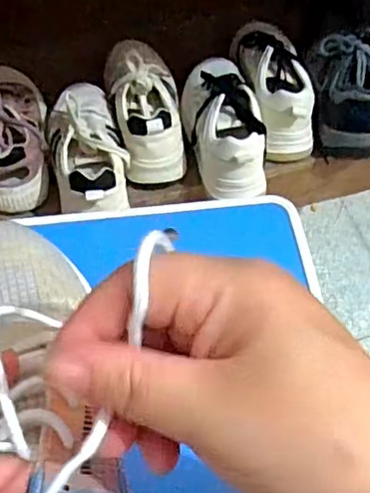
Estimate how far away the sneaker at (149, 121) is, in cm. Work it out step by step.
Edges: (128, 39), (164, 184)
Actual size parallel to the image plane ≈ 20.5 cm
Apparent size = √((164 − 128)² + (184 − 39)²) = 149 px
Focal length ≈ 590 px
Distance = focal length × actual size / apparent size = 590 × 20.5 / 149 = 81.2 cm
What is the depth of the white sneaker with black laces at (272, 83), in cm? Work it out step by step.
Edges: (254, 20), (303, 159)
Actual size parallel to the image plane ≈ 21.3 cm
Apparent size = √((303 − 254)² + (159 − 20)²) = 147 px
Distance = focal length × actual size / apparent size = 590 × 21.3 / 147 = 85.5 cm
